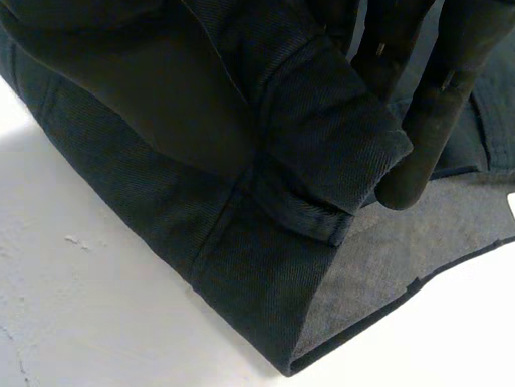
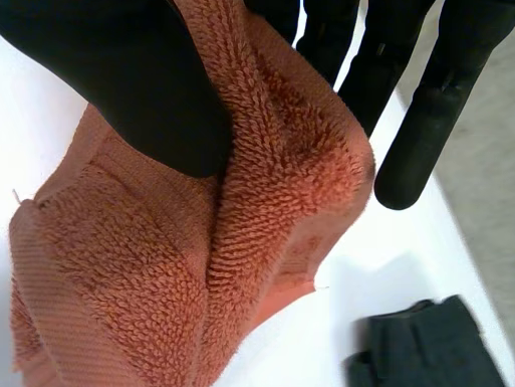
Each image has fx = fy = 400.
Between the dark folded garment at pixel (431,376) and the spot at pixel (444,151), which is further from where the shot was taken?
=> the spot at pixel (444,151)
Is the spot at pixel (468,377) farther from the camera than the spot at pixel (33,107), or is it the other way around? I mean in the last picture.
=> the spot at pixel (468,377)
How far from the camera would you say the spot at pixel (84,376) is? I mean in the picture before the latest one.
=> about 11.1 centimeters
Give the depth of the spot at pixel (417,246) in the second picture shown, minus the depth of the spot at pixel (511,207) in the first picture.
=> 36.0 centimeters
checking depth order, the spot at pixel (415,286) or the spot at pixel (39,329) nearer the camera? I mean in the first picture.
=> the spot at pixel (39,329)
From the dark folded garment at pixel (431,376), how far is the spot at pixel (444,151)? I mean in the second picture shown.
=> about 45.7 centimeters
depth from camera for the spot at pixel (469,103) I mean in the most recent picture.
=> about 66.8 centimeters
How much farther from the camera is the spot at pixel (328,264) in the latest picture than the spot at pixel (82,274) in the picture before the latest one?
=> 32.1 centimeters
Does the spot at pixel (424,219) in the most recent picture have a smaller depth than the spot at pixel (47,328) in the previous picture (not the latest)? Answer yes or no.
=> no
